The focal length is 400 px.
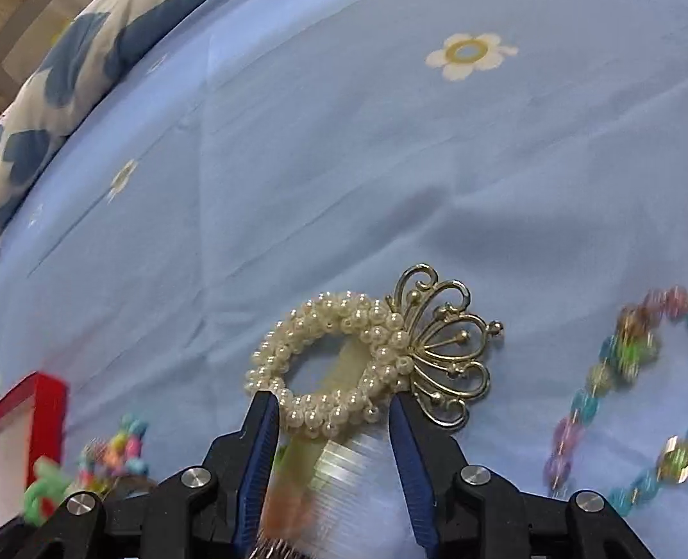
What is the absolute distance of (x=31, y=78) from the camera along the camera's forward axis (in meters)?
0.581

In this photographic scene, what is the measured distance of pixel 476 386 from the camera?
115 mm

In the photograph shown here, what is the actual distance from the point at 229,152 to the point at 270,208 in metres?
0.079

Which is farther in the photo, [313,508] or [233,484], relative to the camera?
[313,508]

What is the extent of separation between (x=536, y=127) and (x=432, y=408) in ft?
0.406

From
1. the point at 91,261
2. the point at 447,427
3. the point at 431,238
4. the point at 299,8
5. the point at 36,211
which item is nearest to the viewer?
the point at 447,427

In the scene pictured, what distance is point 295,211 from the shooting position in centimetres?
19.1

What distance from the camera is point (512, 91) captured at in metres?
0.163

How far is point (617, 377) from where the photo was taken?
9.3 centimetres

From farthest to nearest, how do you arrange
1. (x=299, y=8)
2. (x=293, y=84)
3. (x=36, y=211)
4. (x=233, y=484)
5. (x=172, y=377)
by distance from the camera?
(x=36, y=211), (x=299, y=8), (x=293, y=84), (x=172, y=377), (x=233, y=484)

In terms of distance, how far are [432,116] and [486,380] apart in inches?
5.07

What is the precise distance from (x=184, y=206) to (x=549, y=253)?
0.728 feet

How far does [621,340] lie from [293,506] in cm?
12.1

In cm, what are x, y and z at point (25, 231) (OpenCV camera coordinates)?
(-55.7, -9.5, 52.5)

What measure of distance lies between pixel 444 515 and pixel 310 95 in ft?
0.792

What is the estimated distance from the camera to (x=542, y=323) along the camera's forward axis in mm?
113

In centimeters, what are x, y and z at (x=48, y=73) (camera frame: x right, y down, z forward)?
(-60.0, -43.9, 56.1)

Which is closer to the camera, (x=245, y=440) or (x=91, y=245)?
(x=245, y=440)

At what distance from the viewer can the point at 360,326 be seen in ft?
0.445

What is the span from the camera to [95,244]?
31.1 cm

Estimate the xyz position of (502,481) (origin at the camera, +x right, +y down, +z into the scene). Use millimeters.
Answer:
(35, 43, 73)

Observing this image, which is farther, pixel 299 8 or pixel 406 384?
pixel 299 8

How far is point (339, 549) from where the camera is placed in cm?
10.7
